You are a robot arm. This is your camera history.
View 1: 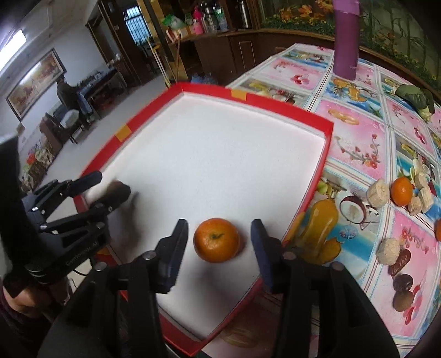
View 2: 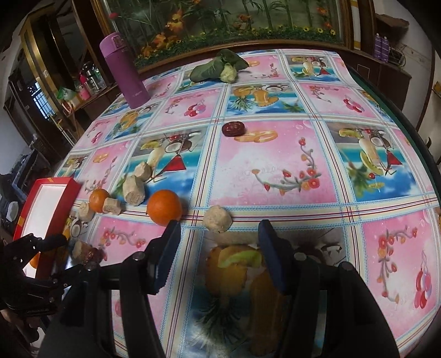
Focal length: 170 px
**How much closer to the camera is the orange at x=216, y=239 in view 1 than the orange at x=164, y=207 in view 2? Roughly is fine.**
23 millimeters.

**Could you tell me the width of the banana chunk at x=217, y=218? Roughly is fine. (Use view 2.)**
24 millimeters.

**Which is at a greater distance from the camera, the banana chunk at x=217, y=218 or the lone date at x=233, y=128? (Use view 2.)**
The lone date.

